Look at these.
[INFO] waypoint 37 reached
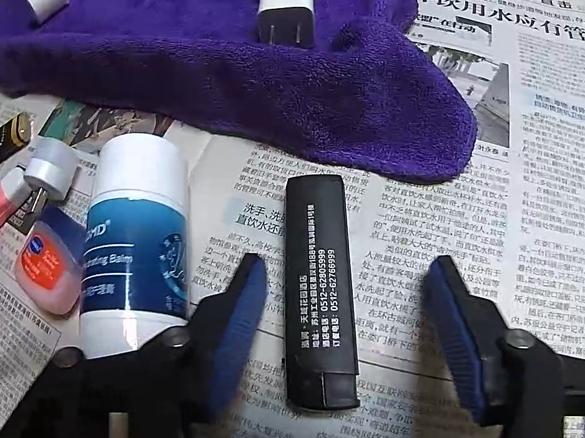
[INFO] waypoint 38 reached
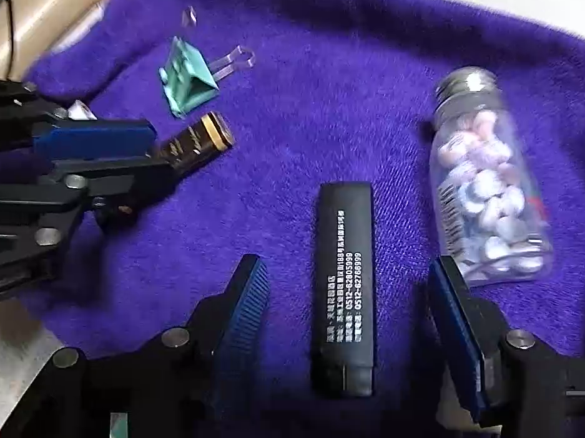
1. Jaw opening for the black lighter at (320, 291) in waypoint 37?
2.1 cm.
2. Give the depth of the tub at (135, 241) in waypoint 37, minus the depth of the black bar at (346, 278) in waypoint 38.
-3.1 cm.
